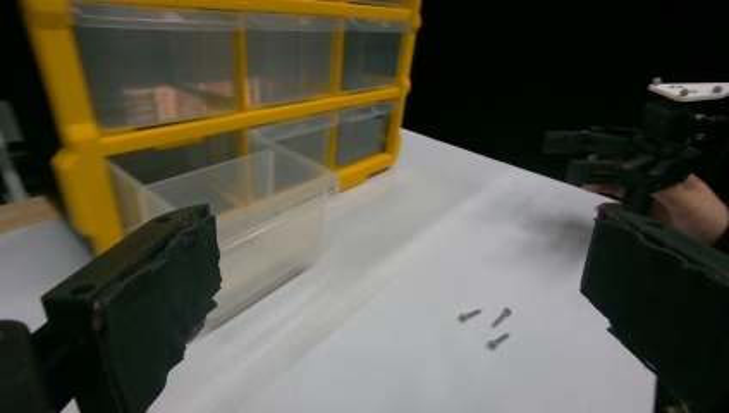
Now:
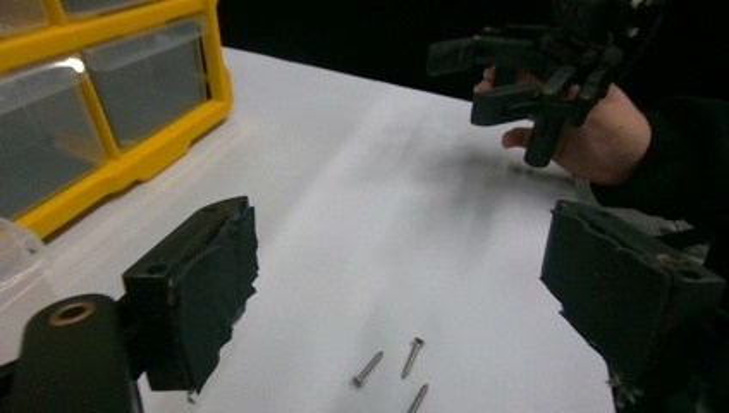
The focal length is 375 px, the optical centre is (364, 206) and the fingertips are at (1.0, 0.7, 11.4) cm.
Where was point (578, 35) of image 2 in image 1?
[661, 136]
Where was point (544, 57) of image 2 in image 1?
[633, 149]
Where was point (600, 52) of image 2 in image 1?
[679, 150]
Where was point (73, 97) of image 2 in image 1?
[325, 133]
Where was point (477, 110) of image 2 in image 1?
[573, 172]
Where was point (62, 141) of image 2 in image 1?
[309, 157]
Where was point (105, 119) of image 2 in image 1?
[335, 148]
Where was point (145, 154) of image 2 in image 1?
[343, 174]
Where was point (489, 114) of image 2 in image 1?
[579, 176]
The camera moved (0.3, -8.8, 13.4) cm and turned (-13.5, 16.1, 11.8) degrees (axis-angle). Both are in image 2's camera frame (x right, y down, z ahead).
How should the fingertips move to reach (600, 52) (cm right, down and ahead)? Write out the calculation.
Match in image 1: (679, 150)
Lens distortion: small
Without the rotation = (679, 150) rotated by (13.5, -16.1, -11.8) degrees = (523, 23)
Parallax in x = 523 − 600 = -77 px
Pixels from centre = 523 − 364 = 159 px
Depth = (focal length × move right − pixels from centre × move ahead) ÷ parallax = (375 × 0.3 − 159 × 13.4) ÷ (-77) = (112.5 − 2130.6) ÷ (-77) = -2018.1 ÷ (-77) = 26.2 cm
Right of the camera ≈ 16.7 cm
Down from the camera ≈ -10.9 cm
From the fingertips = (right, down, depth) − fingertips = (16.7, -10.9, 26.2) − (1.0, 0.7, 11.4) = (15.7, -11.6, 14.8) cm
Is that point where the fingertips would close? no
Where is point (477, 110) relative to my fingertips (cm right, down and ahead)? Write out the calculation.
Match in image 1: (573, 172)
Lens distortion: small
Without the rotation = (573, 172) rotated by (13.5, -16.1, -11.8) degrees = (440, 57)
Parallax in y = 57 − 110 = -53 px
Pixels from centre = 57 − 206 = -149 px
Depth = (focal length × move down − pixels from centre × move ahead) ÷ parallax = (375 × (-8.8) − (-149) × 13.4) ÷ (-53) = (-3300 − (-1996.6)) ÷ (-53) = -1303.4 ÷ (-53) = 24.6 cm
Right of the camera = (x − centre x) × depth ÷ focal length = (477 − 364) × 24.6 ÷ 375 = 7.4 cm
Down from the camera = (y − centre y) × depth ÷ focal length = (110 − 206) × 24.6 ÷ 375 = -6.3 cm
From the fingertips = (right, down, depth) − fingertips = (7.4, -6.3, 24.6) − (1.0, 0.7, 11.4) = (6.4, -7.0, 13.2) cm
Is that point where the fingertips would close? no
